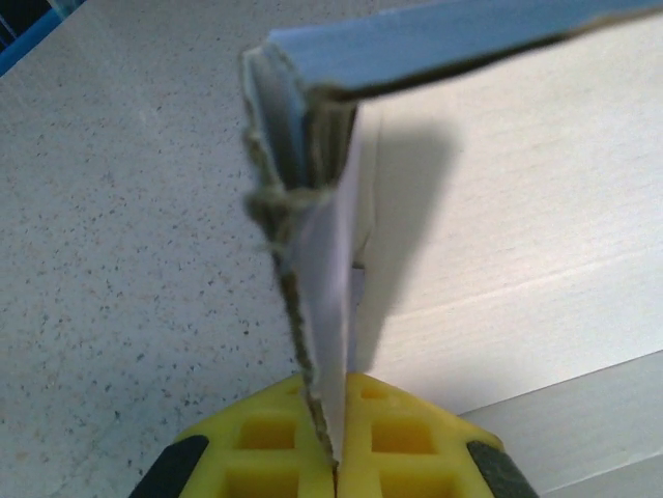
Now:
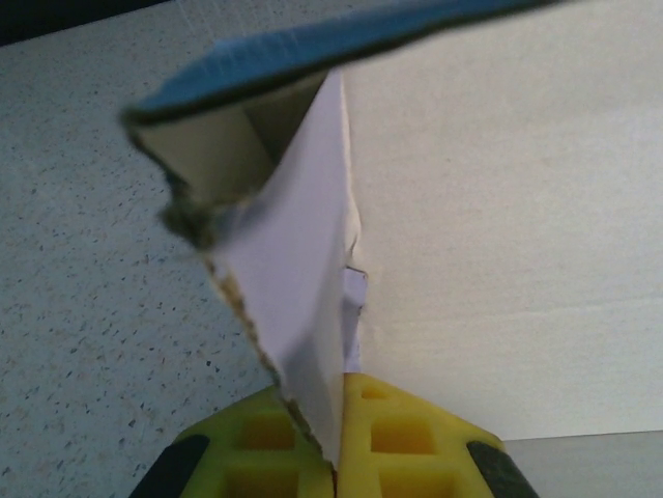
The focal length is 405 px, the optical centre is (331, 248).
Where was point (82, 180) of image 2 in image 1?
[197, 106]
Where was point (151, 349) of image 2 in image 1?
[232, 237]
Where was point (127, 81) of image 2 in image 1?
[245, 34]
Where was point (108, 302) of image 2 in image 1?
[205, 199]
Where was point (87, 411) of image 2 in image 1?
[179, 268]
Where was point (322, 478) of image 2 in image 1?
on the gripper
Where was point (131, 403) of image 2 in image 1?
[211, 269]
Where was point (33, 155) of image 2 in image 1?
[161, 80]
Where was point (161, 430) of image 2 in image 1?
[230, 291]
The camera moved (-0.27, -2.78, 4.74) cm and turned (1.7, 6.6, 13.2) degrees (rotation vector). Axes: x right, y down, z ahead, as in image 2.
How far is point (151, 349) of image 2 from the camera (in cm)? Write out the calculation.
In image 1: (232, 237)
Lens distortion: small
With the camera's turn undone = (232, 237) rotated by (-1.7, -6.6, -13.2) degrees = (183, 278)
Parallax in y = 278 - 349 = -71 px
Pixels from centre = 278 - 248 = 30 px
Depth = (focal length × move down - pixels from centre × move ahead) / parallax = (405 × (-2.78) - 30 × 4.74) / (-71) = (-1125.9 - 142.2) / (-71) = -1268.1 / (-71) = 17.9 cm
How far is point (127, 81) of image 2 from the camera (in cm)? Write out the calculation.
In image 1: (245, 34)
Lens distortion: small
With the camera's turn undone = (245, 34) rotated by (-1.7, -6.6, -13.2) degrees = (150, 72)
Parallax in x = 150 - 127 = 23 px
Pixels from centre = 150 - 331 = -181 px
Depth = (focal length × move right - pixels from centre × move ahead) / parallax = (405 × (-0.27) - (-181) × 4.74) / 23 = (-109.35 - (-857.94)) / 23 = 748.59 / 23 = 32.5 cm
